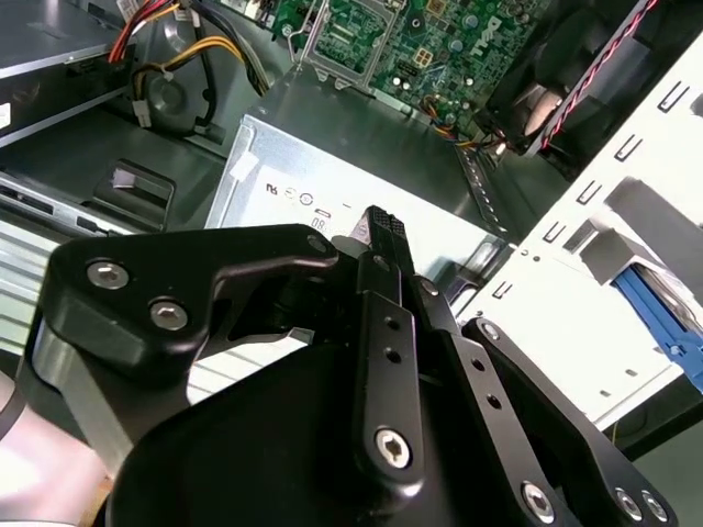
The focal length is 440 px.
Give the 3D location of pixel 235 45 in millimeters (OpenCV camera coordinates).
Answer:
(-76, -143, 285)

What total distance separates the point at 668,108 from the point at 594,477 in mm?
148

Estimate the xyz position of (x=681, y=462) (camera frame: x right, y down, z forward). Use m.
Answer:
(1.271, 0.773, 1.650)

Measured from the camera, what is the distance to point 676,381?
157.4 centimetres

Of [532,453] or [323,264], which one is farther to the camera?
[323,264]

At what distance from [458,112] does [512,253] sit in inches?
6.01

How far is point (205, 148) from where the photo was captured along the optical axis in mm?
352

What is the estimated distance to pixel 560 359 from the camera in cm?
47.1

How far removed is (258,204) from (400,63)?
154mm

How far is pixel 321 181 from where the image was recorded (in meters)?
0.20

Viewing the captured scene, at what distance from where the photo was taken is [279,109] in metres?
0.21

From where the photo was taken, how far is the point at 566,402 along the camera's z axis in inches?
3.97

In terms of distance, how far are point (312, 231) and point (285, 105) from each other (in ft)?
0.41

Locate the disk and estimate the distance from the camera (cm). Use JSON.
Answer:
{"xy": [659, 318], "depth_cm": 30.9}

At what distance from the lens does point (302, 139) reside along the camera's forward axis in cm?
19.6

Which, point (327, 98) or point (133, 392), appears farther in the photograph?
point (327, 98)

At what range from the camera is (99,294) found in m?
0.07

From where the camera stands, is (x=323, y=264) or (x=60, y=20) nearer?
(x=323, y=264)
